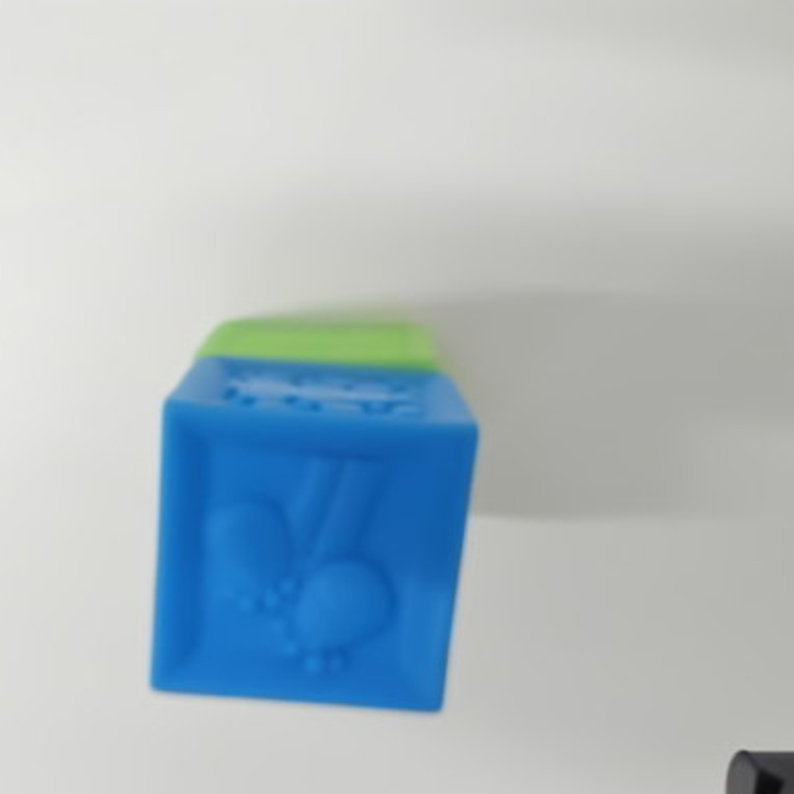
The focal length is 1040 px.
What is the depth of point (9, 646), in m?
0.30
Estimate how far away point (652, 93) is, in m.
0.25
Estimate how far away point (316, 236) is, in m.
0.26
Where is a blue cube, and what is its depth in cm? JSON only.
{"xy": [318, 479], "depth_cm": 18.0}
